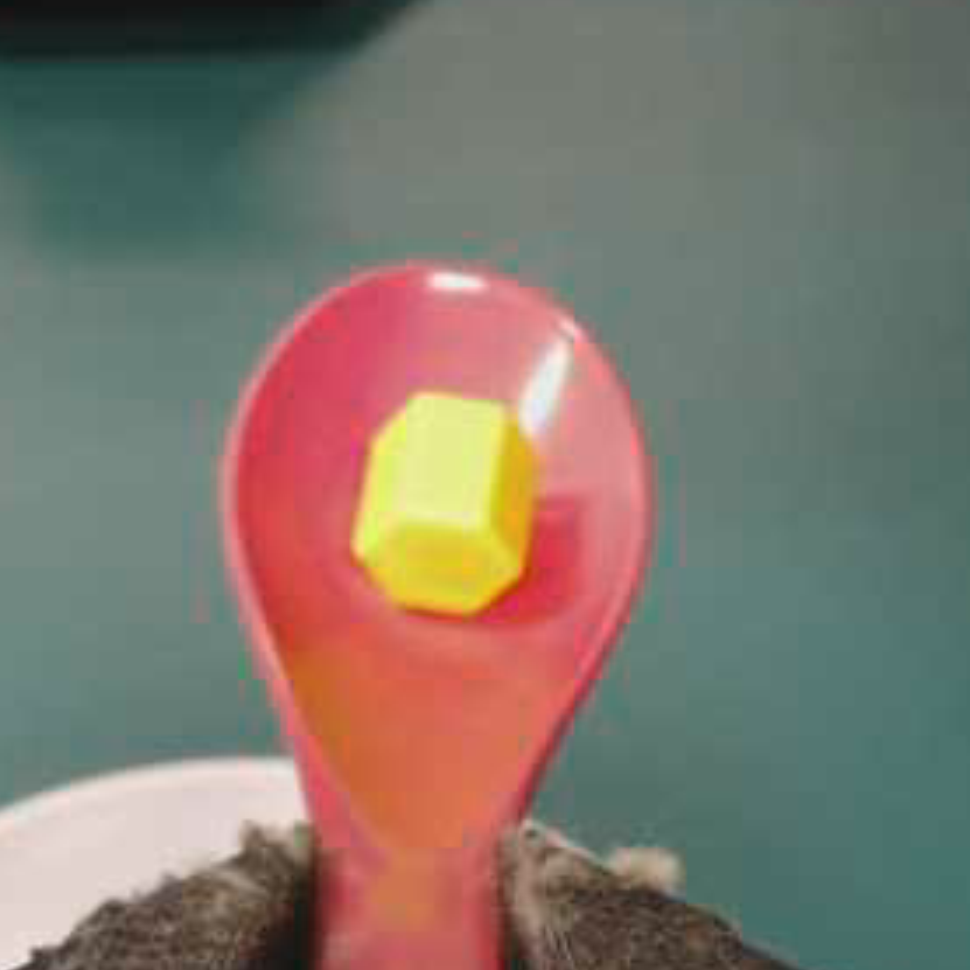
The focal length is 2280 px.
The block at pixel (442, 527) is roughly 0.6 in across.
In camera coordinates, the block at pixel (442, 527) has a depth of 7.1 in.
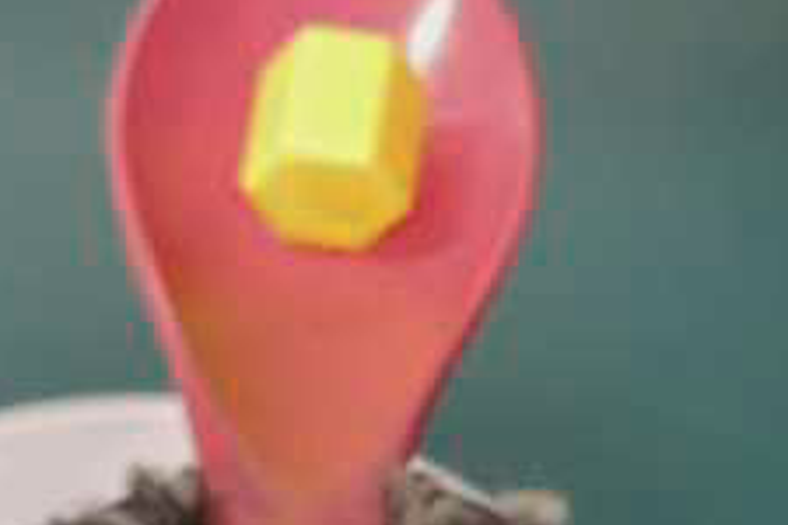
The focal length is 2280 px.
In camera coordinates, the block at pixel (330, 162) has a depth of 7.0 in.
